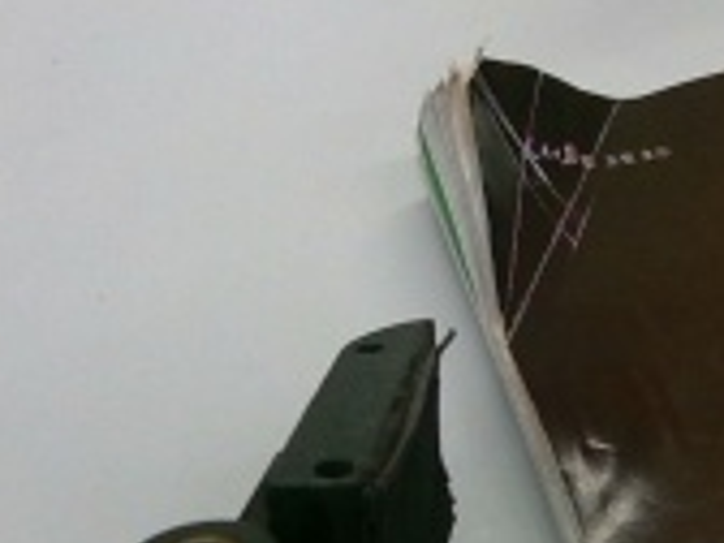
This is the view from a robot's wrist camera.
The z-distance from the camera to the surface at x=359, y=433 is 8.0 centimeters.
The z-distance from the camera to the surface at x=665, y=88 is 20.3 centimeters.
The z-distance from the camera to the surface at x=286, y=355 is 16.9 centimeters.
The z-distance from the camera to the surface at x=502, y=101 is 17.0 centimeters.
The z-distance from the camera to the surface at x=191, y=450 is 15.9 centimeters.
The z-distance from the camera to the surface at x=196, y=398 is 16.7 centimeters.
